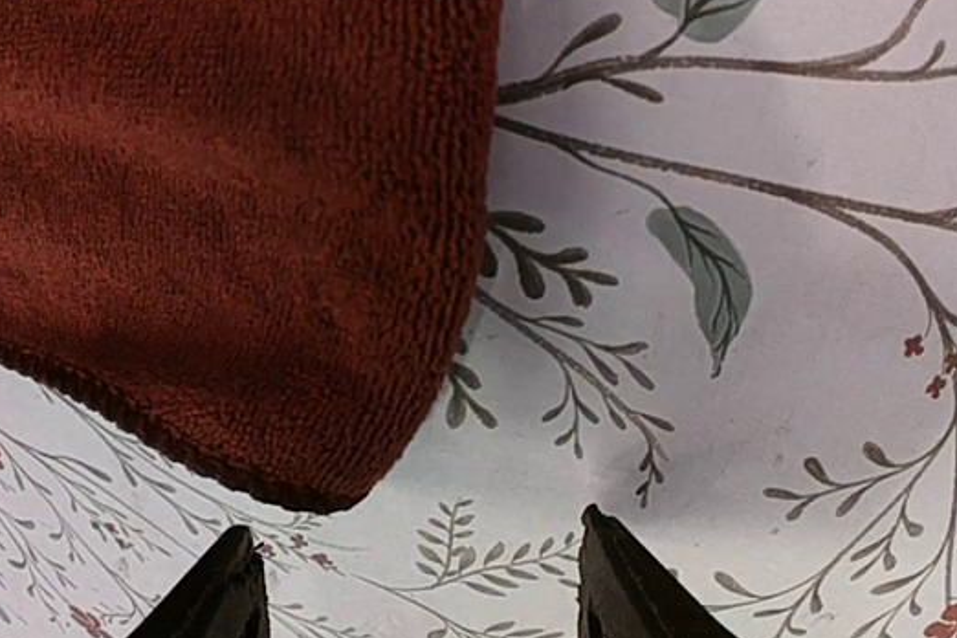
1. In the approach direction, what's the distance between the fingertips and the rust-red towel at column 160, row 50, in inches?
0.8 in.
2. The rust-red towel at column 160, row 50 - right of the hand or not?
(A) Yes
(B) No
B
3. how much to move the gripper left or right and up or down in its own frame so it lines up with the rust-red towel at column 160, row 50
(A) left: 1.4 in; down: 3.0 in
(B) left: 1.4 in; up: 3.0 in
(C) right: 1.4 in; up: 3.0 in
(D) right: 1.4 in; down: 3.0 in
B
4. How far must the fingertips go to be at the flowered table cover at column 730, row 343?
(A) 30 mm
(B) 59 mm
B
